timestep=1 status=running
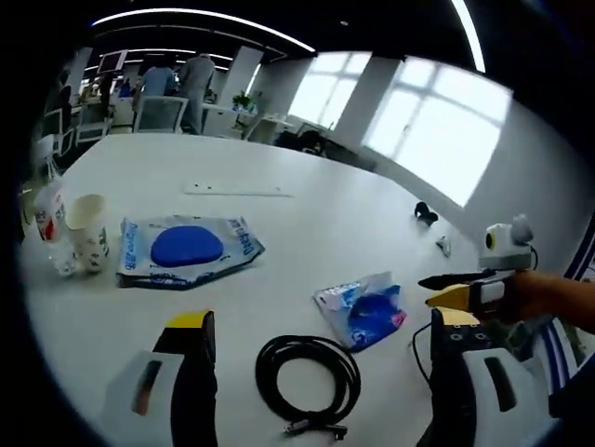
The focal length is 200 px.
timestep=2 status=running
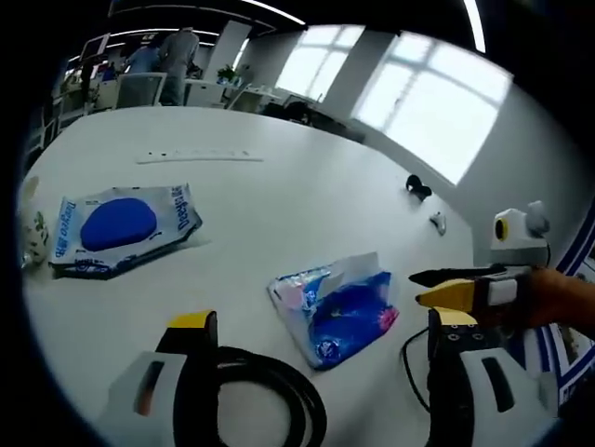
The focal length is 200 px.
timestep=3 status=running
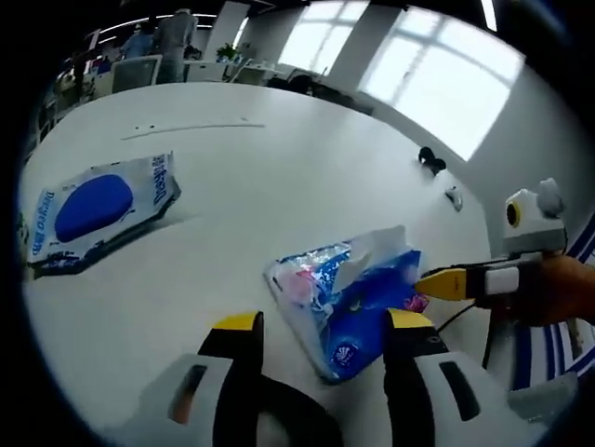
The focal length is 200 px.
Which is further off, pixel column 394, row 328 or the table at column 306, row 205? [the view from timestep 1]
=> the table at column 306, row 205
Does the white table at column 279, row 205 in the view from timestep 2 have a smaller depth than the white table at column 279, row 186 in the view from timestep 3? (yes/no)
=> no
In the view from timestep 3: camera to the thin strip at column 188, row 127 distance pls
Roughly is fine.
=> 0.26 m
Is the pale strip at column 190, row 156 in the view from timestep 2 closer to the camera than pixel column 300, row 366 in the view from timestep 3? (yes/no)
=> no
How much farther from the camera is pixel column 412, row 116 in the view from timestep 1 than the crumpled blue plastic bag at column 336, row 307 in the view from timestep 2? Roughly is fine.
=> 1.98 m
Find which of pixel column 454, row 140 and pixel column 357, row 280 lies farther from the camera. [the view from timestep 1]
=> pixel column 454, row 140
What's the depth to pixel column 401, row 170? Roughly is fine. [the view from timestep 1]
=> 2.39 m
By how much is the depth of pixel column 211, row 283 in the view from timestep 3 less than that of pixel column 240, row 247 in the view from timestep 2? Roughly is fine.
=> 0.09 m
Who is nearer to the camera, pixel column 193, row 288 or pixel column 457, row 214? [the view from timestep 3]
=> pixel column 193, row 288
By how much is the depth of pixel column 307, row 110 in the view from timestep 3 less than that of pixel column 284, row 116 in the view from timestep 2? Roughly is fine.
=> 1.62 m
